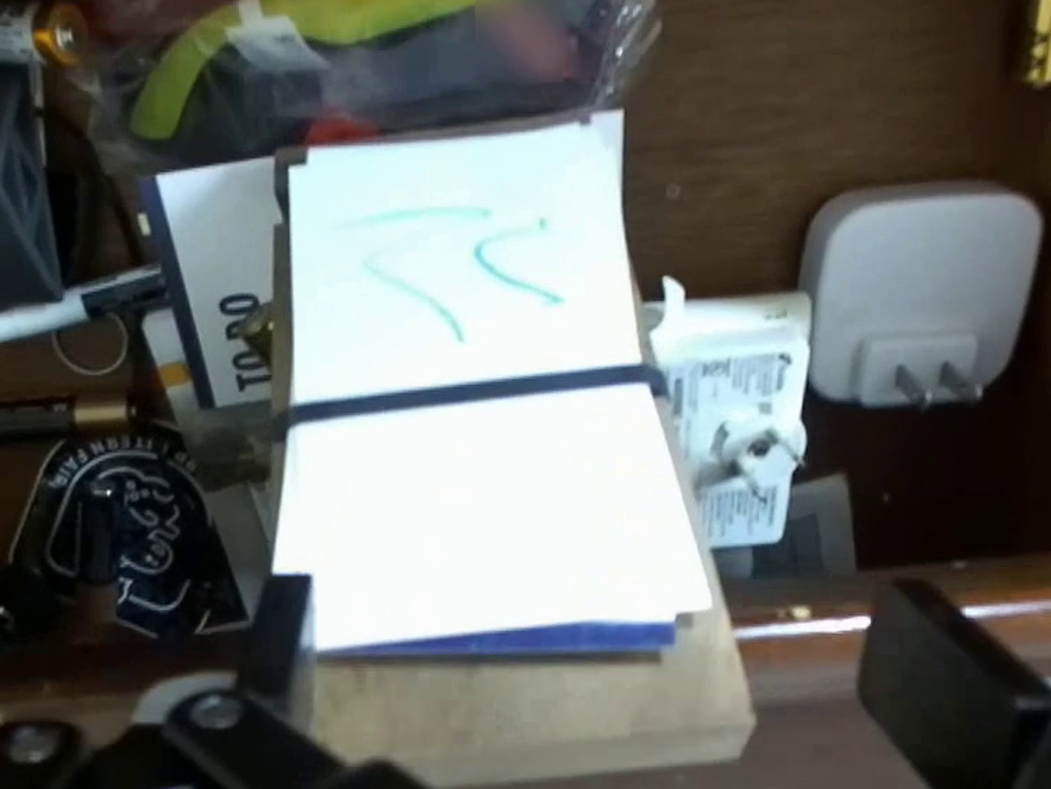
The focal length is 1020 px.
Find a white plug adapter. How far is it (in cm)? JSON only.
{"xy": [921, 251], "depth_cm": 27.5}
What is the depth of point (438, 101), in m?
0.257
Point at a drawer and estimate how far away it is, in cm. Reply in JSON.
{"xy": [828, 90], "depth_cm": 27.5}
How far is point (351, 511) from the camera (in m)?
0.193
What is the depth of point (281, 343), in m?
0.225
